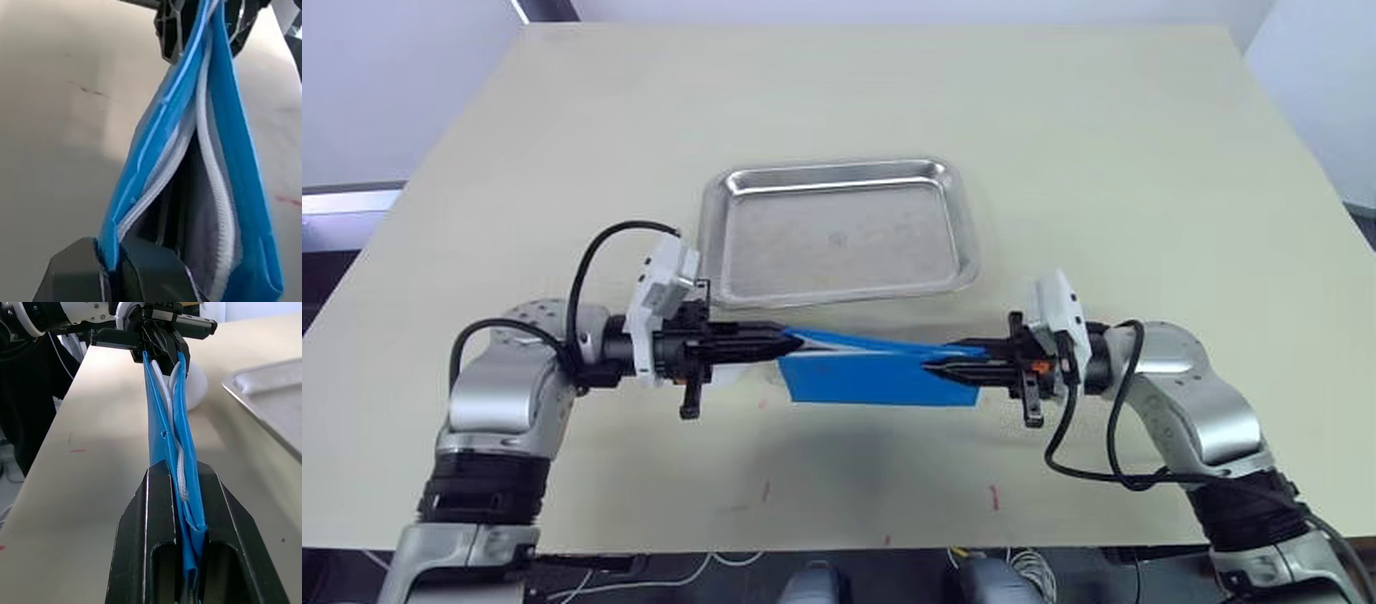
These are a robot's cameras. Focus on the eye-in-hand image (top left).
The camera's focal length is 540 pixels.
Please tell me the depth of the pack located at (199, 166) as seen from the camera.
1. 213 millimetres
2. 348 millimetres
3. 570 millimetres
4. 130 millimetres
4. 130 millimetres
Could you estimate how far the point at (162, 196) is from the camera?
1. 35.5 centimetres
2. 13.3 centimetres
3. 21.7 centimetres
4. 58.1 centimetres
2. 13.3 centimetres
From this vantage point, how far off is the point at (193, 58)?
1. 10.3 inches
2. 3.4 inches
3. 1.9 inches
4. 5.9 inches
4. 5.9 inches
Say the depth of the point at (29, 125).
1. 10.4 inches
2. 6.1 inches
1. 10.4 inches
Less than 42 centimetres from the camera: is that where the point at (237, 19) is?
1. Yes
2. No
1. Yes
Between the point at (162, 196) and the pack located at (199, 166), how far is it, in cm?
1.2 centimetres
